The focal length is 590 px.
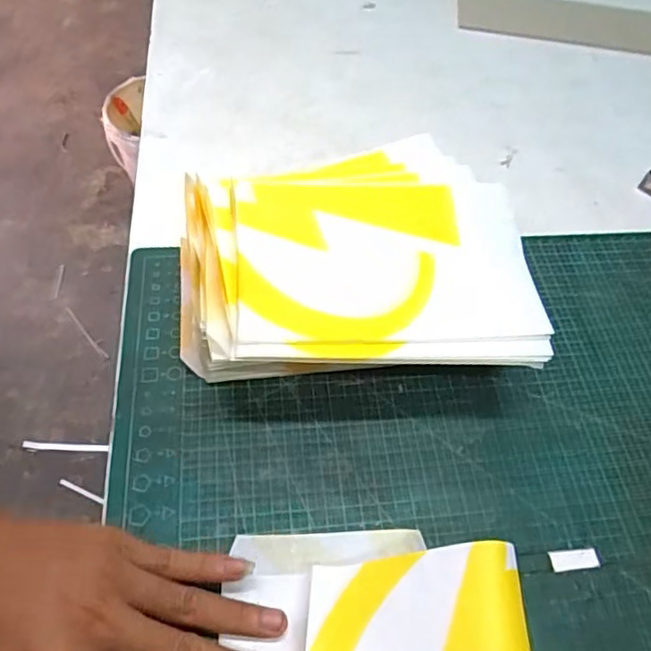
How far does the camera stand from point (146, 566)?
29.0 centimetres

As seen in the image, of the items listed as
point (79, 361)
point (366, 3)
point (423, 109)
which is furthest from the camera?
point (79, 361)

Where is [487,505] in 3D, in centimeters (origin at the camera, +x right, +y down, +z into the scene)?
(9.6, 10.6, 34.5)

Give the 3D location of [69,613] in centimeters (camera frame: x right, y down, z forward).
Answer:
(-11.1, 12.5, 25.3)

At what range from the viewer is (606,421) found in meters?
0.379

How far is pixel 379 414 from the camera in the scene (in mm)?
369

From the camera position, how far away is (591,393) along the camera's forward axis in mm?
390

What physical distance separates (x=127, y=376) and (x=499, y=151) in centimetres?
36.3

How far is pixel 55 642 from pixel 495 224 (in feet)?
1.065

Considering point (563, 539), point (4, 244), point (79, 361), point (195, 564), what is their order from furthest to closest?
point (4, 244) > point (79, 361) > point (563, 539) > point (195, 564)

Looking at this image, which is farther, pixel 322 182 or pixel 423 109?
pixel 423 109

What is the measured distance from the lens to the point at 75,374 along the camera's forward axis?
1.182m

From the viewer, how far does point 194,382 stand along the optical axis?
37.6 centimetres

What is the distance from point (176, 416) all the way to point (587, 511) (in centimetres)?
25.3

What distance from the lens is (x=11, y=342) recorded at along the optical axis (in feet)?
4.053

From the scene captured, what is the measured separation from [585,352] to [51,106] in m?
1.677

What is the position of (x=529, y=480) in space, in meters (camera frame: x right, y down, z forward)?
(0.124, 0.094, 0.355)

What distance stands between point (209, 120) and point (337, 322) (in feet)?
0.952

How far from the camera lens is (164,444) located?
35.1cm

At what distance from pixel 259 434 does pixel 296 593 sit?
9.2 centimetres

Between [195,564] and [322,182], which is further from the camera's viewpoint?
[322,182]

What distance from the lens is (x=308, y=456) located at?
352 mm

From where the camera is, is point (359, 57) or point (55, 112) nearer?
point (359, 57)
